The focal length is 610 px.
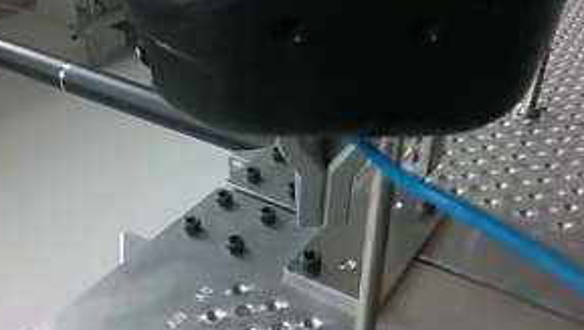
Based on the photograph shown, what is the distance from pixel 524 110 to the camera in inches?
17.95

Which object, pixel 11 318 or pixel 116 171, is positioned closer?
pixel 11 318

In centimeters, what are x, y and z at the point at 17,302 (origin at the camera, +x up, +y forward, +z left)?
(-27.8, 123.0, 55.6)

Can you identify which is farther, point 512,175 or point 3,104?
point 3,104

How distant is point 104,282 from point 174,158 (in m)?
1.368

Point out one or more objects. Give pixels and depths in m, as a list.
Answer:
- thin post (370, 262): 0.224 m

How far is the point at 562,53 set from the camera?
0.559 meters

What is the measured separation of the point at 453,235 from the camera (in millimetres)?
338

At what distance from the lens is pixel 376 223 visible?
214 millimetres

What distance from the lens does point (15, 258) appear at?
4.374 ft

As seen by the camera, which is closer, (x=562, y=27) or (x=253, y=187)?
(x=253, y=187)

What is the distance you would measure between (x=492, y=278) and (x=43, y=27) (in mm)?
2480

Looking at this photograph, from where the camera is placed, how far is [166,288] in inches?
11.78

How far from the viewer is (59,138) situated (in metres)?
1.735

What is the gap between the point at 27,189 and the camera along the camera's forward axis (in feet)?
5.023

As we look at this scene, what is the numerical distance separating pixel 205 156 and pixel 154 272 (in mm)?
1360

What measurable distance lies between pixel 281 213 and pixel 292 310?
0.255ft

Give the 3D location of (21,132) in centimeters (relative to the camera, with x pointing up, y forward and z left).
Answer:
(9.4, 176.3, 78.4)
